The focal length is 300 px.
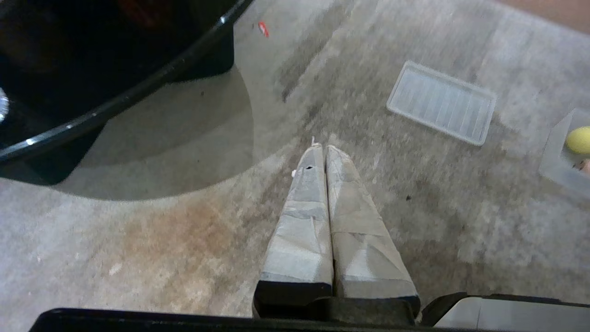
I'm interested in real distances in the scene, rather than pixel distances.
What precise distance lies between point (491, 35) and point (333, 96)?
571mm

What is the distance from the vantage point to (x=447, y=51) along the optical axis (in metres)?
0.910

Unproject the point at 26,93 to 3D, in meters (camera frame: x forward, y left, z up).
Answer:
(0.313, 0.282, 0.083)

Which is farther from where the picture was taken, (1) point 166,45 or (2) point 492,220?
(2) point 492,220

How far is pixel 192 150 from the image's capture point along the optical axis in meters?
0.772

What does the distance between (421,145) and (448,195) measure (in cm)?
14.4

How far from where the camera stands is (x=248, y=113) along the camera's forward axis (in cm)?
81.6

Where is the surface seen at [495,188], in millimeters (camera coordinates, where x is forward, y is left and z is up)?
(737, -504, -41)

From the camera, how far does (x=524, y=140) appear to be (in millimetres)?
791

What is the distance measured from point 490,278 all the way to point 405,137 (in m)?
0.382

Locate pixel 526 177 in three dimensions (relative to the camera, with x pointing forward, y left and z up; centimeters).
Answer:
(74.9, -59.3, -1.4)

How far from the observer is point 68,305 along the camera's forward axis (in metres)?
0.602

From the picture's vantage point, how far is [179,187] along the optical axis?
73.1 centimetres

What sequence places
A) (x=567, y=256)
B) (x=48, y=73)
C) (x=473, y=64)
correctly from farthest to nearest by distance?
1. (x=473, y=64)
2. (x=567, y=256)
3. (x=48, y=73)

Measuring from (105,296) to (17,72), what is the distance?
499mm

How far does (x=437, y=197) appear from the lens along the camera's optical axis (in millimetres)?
727

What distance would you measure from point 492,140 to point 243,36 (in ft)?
2.562

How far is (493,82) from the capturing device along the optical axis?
86.5cm

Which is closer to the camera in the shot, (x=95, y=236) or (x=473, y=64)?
(x=95, y=236)

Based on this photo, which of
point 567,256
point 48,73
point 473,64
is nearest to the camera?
point 48,73

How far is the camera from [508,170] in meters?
0.756

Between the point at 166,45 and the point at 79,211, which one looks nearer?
the point at 166,45

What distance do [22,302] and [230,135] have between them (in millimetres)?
571
